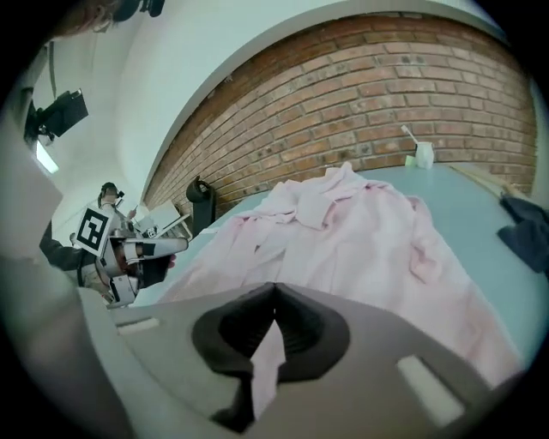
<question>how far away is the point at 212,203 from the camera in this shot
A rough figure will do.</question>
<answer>0.72 m</answer>
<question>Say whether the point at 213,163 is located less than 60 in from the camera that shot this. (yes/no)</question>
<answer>Yes</answer>
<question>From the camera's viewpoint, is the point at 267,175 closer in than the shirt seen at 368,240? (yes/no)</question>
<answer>No</answer>
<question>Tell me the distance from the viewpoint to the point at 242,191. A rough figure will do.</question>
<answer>0.84 m</answer>
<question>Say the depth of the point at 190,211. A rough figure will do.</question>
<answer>1.33 m</answer>
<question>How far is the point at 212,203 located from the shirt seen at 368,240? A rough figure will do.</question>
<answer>0.77 m</answer>
